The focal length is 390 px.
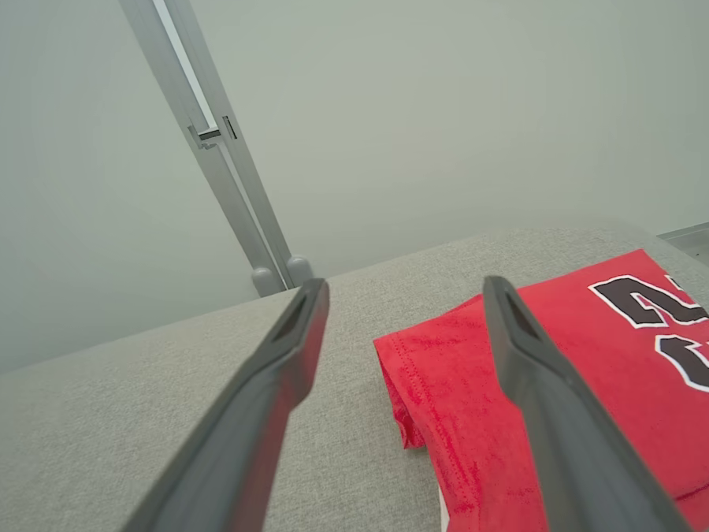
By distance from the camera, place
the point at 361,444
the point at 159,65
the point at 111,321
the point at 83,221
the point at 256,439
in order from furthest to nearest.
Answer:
the point at 111,321
the point at 83,221
the point at 159,65
the point at 361,444
the point at 256,439

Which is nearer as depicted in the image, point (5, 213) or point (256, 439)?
point (256, 439)

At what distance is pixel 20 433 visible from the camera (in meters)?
0.347

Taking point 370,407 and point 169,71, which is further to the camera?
point 169,71

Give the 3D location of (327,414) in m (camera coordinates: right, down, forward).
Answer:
(-0.019, 0.107, 0.286)

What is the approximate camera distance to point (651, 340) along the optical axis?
0.204 meters

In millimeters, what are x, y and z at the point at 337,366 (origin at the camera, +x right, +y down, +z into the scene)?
(-14, 82, 320)

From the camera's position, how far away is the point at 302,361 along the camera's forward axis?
88mm

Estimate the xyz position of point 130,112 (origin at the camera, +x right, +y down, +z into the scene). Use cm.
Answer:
(-31.6, -21.8, 56.6)

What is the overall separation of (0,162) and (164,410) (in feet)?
1.659

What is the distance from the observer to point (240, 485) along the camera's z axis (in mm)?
64

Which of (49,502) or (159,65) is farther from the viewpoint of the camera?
(159,65)

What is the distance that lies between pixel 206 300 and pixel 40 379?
343 mm

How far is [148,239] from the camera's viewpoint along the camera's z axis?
0.672 metres

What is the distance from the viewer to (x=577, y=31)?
0.559 m

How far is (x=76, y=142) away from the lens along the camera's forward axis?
577mm

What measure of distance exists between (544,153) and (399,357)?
23.13 inches

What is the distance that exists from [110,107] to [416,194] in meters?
0.479

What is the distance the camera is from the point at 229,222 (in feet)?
2.225

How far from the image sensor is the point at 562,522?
0.059 meters

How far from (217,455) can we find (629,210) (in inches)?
35.96

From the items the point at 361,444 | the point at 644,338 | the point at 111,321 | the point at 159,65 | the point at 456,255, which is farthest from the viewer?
the point at 111,321
